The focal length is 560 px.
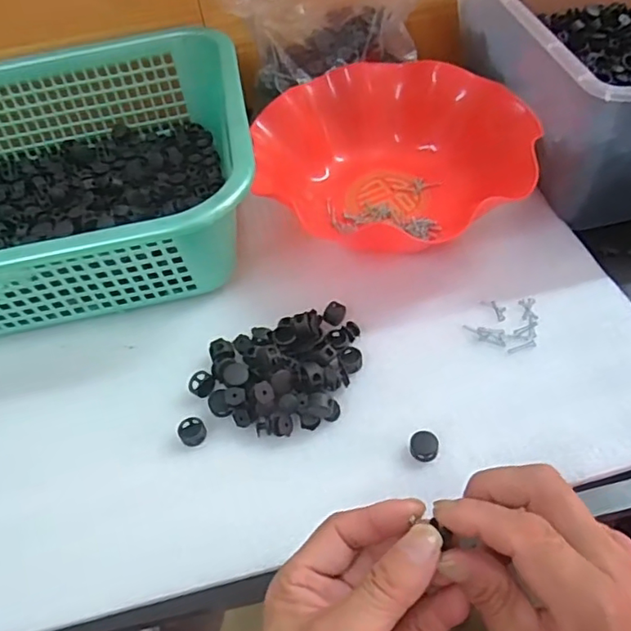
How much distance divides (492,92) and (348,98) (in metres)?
0.128

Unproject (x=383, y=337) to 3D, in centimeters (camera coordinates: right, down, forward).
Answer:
(4.9, 1.6, 40.5)

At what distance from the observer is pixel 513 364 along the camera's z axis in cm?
38.4

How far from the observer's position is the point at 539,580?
8.79 inches

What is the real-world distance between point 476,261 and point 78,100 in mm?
423

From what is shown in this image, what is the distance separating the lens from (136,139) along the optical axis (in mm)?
580

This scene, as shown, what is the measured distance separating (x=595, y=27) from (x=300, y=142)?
1.099ft

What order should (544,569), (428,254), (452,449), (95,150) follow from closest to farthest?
(544,569)
(452,449)
(428,254)
(95,150)

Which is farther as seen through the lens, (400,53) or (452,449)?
(400,53)

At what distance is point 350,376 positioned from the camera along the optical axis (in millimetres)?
388

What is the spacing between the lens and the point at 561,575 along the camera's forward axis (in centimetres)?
21.8

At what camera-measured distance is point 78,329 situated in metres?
0.437

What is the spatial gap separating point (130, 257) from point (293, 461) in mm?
175

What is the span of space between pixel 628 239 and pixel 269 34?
0.349 meters

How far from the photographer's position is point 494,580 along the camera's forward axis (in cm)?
24.7

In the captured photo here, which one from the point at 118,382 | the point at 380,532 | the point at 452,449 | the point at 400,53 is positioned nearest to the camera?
the point at 380,532

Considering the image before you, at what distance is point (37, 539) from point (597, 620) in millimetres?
306

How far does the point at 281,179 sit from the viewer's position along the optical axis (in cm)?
48.6

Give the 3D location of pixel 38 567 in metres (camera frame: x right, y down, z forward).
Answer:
(-0.165, 0.149, 0.334)

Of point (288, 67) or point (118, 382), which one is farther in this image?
point (288, 67)

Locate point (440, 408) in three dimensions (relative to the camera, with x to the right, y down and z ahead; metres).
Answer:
(0.082, 0.061, 0.371)

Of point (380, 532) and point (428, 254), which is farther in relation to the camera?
point (428, 254)

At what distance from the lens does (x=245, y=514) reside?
1.125 ft
